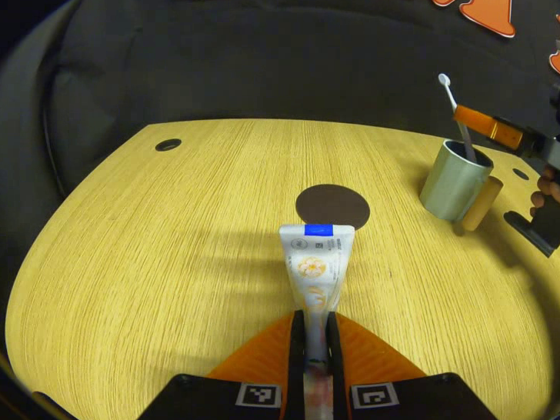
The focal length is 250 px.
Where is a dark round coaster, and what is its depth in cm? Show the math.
Pixel: (333, 206)
Endpoints: (296, 201), (369, 209)
Size in the image = sqrt((369 - 296)^2 + (209 - 201)^2) = 73 px
Actual size: about 10.2 cm
Distance = focal length * actual size / size in the image = 250 * 10.2 / 73 = 34.9 cm
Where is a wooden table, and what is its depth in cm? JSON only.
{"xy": [145, 266], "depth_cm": 22.2}
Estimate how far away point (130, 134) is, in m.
0.55
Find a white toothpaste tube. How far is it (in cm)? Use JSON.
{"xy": [316, 262], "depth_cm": 14.7}
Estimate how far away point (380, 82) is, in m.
0.54
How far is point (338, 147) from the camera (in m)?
0.49
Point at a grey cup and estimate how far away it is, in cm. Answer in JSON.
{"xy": [455, 180], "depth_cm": 29.4}
